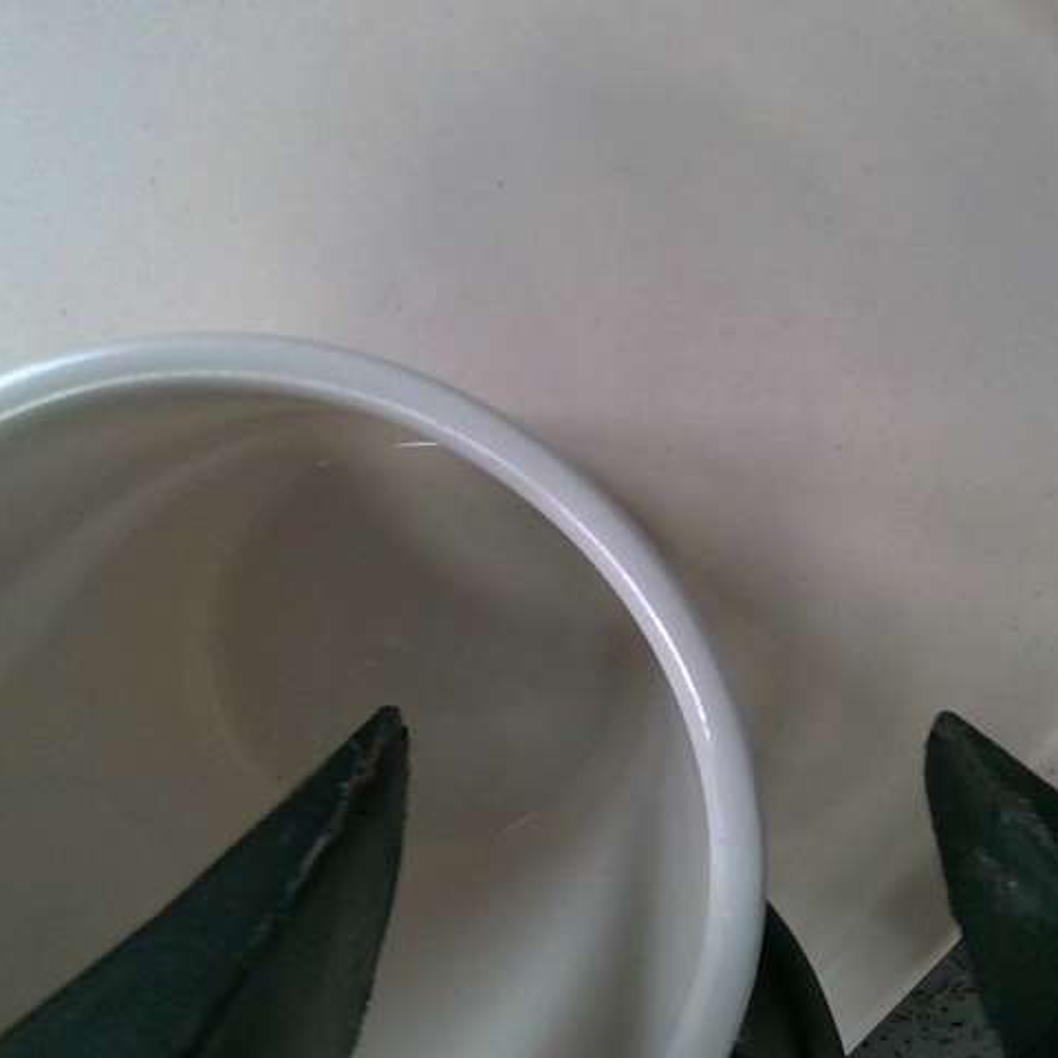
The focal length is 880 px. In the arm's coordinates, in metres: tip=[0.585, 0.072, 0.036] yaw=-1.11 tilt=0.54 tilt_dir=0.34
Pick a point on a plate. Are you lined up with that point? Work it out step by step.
Plate: pixel (900, 298)
Going straight down, the gripper lands at: (664, 736)
Offset right in the image ≈ 0.049 m
Offset up in the image ≈ 0.066 m
Image right, in the arm's axes = (cos(yaw), sin(yaw)) = (cos(-1.11), sin(-1.11)) = (0.445, -0.896)
Image up, in the arm's axes = (-sin(yaw), cos(yaw)) = (0.896, 0.445)
Move = offset right × image right + offset up × image up = 0.049 × (0.445, -0.896) + 0.066 × (0.896, 0.445) = (0.081, -0.015) m
Target = tip + move = (0.585, 0.072) + (0.081, -0.015) = (0.666, 0.057) m
Length of the move = √(0.081² + (-0.015)²) = 0.082 m
Lined up (within 0.02 m)? 0.082 ≥ 0.02, so no
